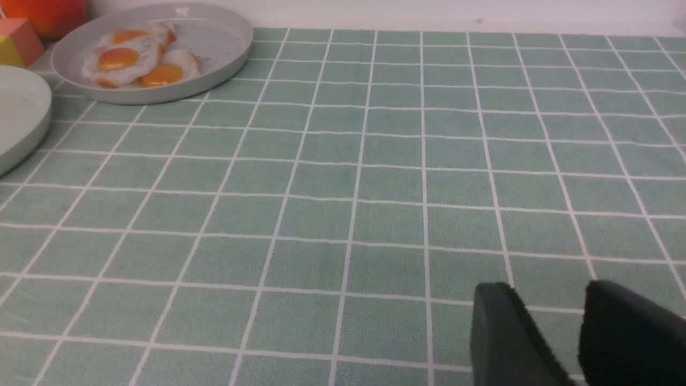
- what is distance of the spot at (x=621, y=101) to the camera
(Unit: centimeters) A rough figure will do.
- 42 centimeters.
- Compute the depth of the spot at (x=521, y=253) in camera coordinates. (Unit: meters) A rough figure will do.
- 0.30 meters.
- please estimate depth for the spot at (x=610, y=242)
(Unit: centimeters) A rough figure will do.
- 30 centimeters.
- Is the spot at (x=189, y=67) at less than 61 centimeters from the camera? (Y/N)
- Y.
